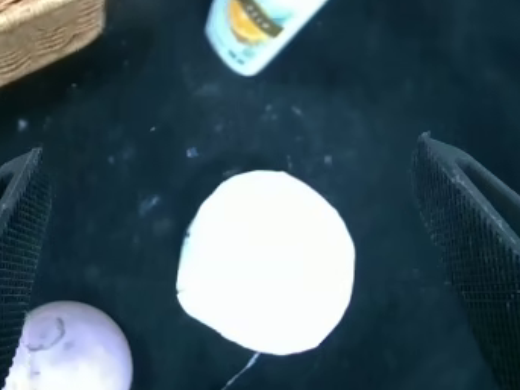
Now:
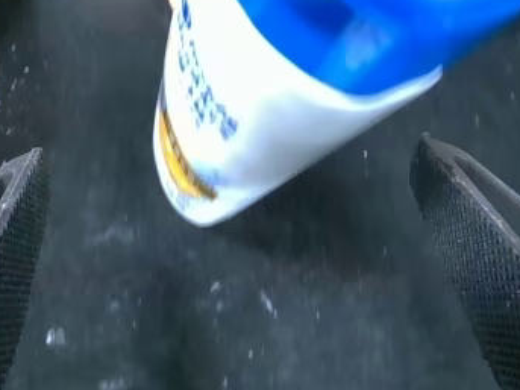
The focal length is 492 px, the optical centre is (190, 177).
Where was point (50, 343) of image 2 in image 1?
[192, 156]
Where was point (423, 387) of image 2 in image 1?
[389, 140]
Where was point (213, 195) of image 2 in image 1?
[278, 33]
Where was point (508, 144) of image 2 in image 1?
[395, 4]
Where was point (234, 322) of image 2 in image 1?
[284, 125]
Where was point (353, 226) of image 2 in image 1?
[329, 63]
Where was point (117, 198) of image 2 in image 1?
[200, 69]
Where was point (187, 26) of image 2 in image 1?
out of view
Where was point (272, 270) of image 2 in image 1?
[295, 94]
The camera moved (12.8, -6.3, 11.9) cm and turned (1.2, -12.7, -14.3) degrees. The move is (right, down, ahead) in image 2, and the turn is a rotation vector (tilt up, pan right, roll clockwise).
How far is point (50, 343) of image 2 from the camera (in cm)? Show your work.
Same point in image 1: (192, 156)
Lens distortion: small
With the camera's turn undone = (192, 156) rotated by (-1.2, 12.7, 14.3) degrees = (306, 181)
Disparity in x = 306 - 50 = 256 px
Pixels from centre = 306 - 190 = 116 px
Depth = (focal length * move right - pixels from centre * move ahead) / disparity = (492 * 12.8 - 116 * 11.9) / 256 = (6297.6 - 1380.4) / 256 = 4917.2 / 256 = 19.2 cm
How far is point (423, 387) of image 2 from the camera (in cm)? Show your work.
Same point in image 1: (389, 140)
Lens distortion: small
With the camera's turn undone = (389, 140) rotated by (-1.2, 12.7, 14.3) degrees = (532, 218)
Disparity in y = 218 - 387 = -169 px
Pixels from centre = 218 - 177 = 41 px
Depth = (focal length * move down - pixels from centre * move ahead) / disparity = (492 * (-6.3) - 41 * 11.9) / (-169) = (-3099.6 - 487.9) / (-169) = -3587.5 / (-169) = 21.2 cm
